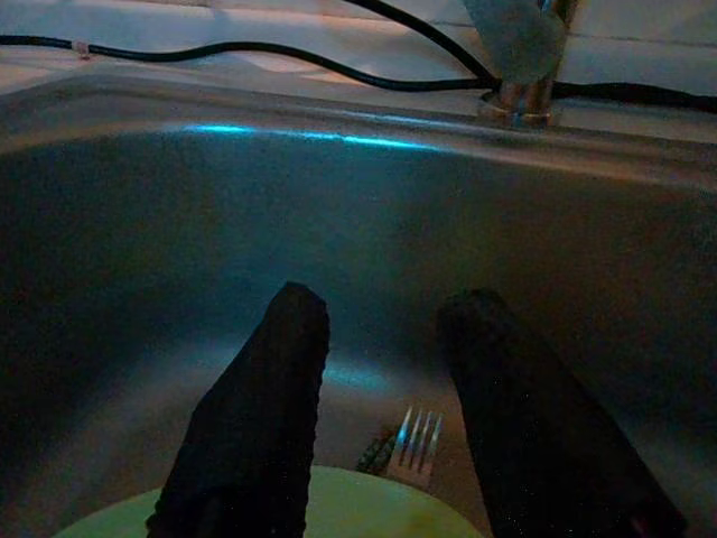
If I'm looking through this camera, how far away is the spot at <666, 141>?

0.218 m

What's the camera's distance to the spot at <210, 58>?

0.315 m

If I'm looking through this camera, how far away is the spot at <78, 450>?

0.237 m

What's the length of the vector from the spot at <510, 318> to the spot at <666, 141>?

0.194 m

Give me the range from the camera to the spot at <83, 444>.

0.240 m

